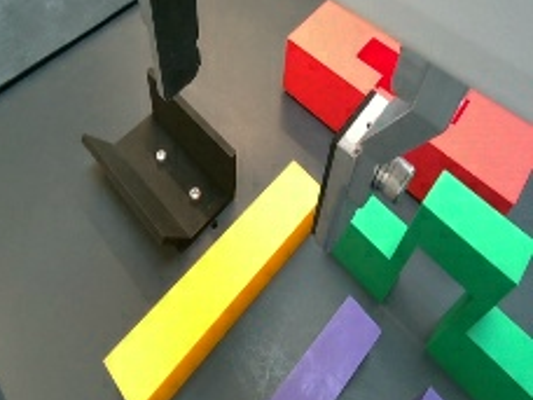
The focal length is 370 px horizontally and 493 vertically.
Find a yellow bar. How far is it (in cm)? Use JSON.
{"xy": [216, 298], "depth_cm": 27.0}
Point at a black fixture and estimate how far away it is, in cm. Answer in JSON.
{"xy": [164, 167], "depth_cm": 36.2}
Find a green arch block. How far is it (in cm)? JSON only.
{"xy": [435, 251], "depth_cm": 23.8}
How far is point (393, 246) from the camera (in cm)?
28.0
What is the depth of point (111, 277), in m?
0.319
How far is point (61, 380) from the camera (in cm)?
28.1
